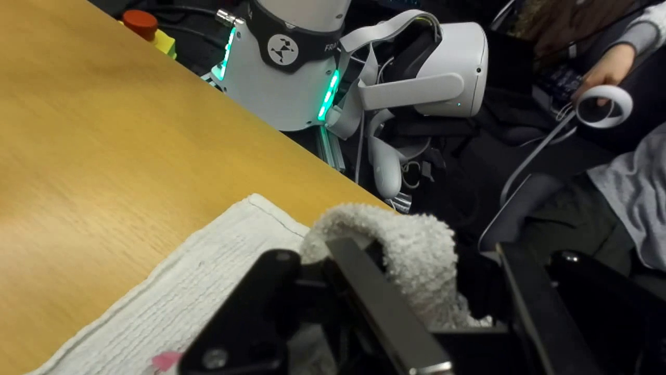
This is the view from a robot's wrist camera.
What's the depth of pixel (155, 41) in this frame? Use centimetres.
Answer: 50.1cm.
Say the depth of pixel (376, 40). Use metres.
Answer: 0.483m.
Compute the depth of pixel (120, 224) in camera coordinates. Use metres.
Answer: 0.280m.
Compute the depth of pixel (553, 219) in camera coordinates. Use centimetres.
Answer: 79.3cm.
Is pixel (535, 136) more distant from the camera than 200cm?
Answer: Nope.
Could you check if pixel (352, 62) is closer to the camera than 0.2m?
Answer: Nope.
